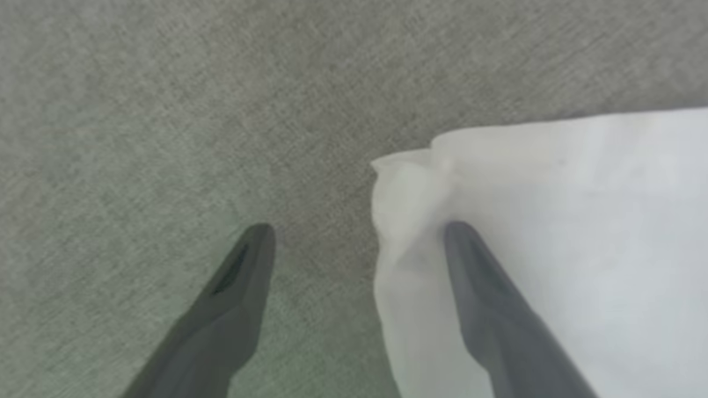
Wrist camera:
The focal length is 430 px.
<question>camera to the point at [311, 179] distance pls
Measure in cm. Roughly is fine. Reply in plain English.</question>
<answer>Close to 11 cm.</answer>
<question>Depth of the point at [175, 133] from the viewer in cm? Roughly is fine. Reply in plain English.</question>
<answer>Close to 11 cm.</answer>
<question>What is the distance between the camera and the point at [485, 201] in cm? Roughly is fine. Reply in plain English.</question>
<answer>11 cm.</answer>
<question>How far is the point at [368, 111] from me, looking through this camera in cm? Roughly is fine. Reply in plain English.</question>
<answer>About 10 cm from the camera.</answer>
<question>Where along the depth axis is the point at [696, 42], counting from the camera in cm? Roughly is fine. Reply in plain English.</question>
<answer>Looks like 9 cm.</answer>
